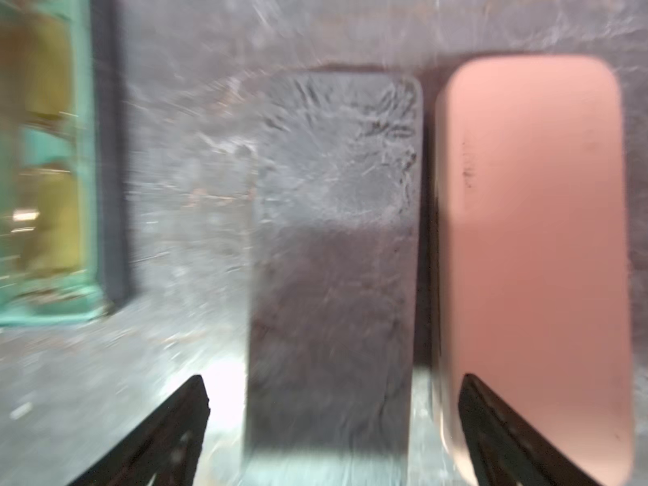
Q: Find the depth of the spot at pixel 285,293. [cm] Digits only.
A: 11.0
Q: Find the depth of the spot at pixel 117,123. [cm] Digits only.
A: 15.1
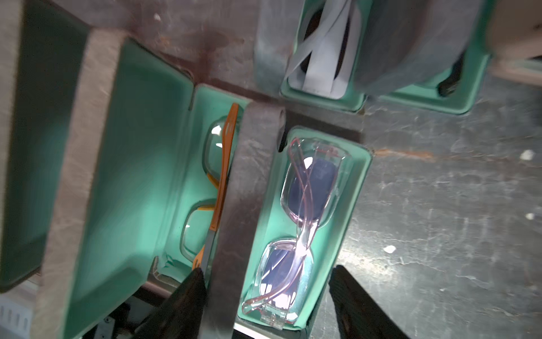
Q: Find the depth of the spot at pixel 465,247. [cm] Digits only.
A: 15.1
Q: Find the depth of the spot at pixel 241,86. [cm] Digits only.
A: 16.1
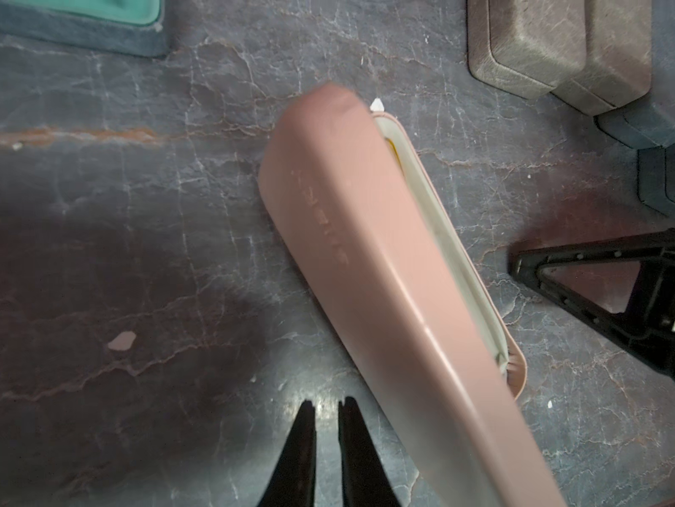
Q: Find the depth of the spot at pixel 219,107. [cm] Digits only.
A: 12.5
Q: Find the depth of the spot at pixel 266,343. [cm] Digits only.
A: 12.7
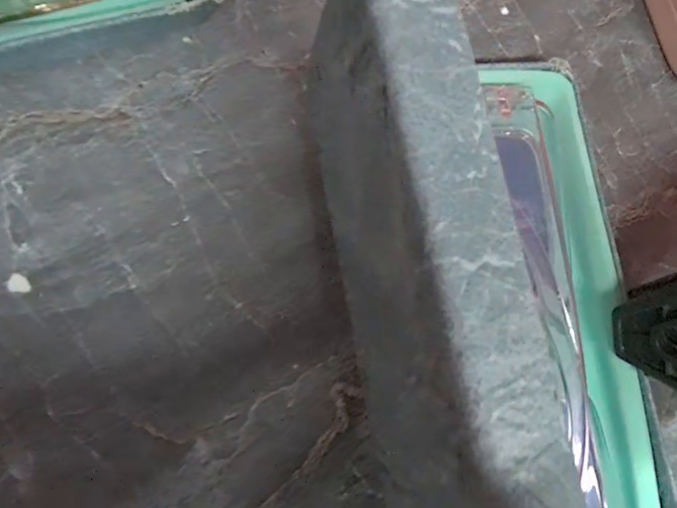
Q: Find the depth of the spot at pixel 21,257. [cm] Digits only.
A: 18.5
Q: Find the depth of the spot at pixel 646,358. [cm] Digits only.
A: 18.3
